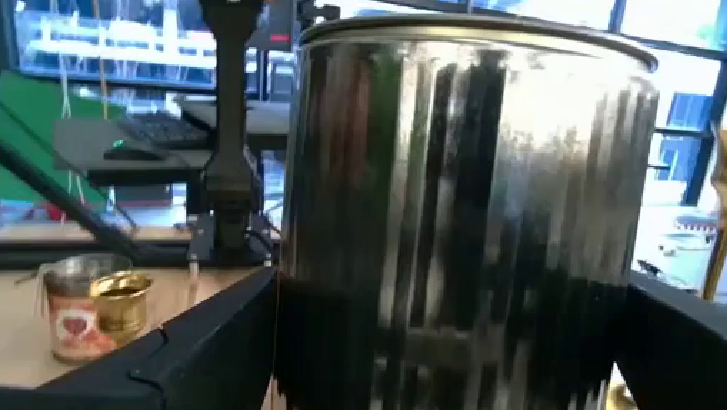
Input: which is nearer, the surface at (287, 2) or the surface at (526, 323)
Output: the surface at (526, 323)
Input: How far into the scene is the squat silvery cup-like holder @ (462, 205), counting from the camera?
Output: 0.068 metres
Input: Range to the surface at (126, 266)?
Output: 0.517 metres
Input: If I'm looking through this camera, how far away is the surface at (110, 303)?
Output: 0.253 metres
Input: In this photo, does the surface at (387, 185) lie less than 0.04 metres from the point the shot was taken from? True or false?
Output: false
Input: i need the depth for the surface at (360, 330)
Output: 0.075 metres
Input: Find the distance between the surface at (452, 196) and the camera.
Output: 0.068 metres
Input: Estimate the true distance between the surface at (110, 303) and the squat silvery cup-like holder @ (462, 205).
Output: 0.241 metres
